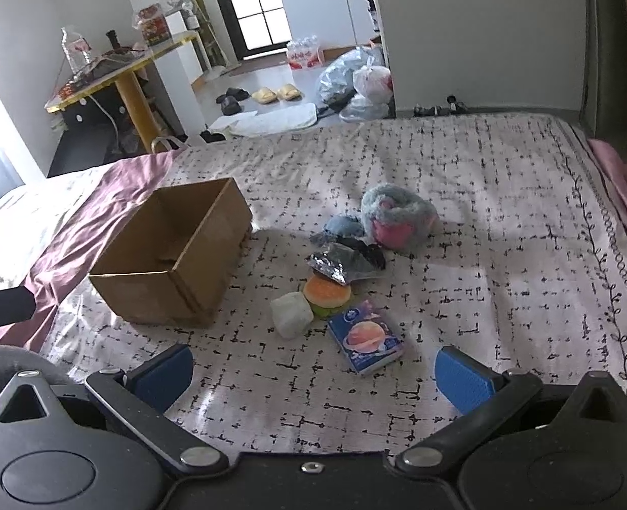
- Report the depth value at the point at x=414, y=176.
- 57.3cm.
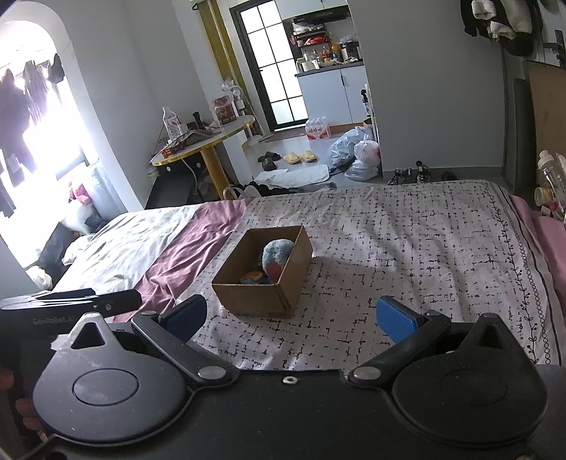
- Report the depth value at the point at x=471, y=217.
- 55.3cm.
